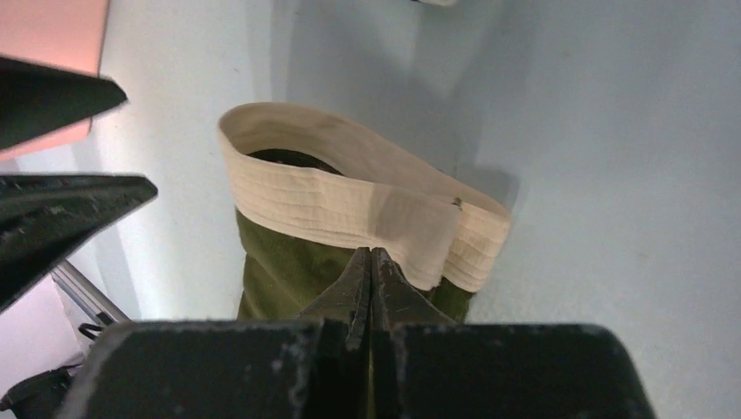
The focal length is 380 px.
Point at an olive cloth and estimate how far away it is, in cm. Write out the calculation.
Position in the image: (335, 192)
Edge pixels: (238, 210), (508, 213)
Apparent size = √((508 − 238)² + (213 − 210)²) = 270 px
Physical size ≈ 11.2 cm
Distance from the camera = focal length × physical size ÷ apparent size = 380 × 11.2 ÷ 270 = 15.8 cm
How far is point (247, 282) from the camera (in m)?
0.249
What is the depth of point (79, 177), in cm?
13.4
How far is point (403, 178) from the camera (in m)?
0.156
